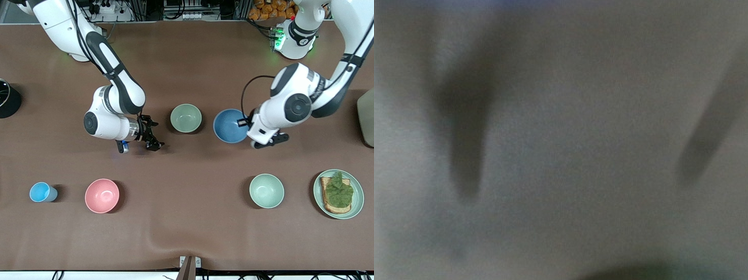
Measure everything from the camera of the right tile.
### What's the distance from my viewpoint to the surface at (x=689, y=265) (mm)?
The surface at (x=689, y=265) has a depth from the camera of 208 mm.

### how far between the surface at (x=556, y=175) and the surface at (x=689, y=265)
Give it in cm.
The vector from the surface at (x=556, y=175) to the surface at (x=689, y=265) has a length of 9.8 cm.

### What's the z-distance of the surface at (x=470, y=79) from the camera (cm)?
The surface at (x=470, y=79) sits 13.8 cm from the camera.

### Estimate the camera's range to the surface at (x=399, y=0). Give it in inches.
Relative to the camera, the surface at (x=399, y=0) sits at a depth of 4.8 in.

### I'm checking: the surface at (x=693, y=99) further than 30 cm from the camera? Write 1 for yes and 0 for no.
0

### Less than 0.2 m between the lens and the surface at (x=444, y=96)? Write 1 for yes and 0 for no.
1

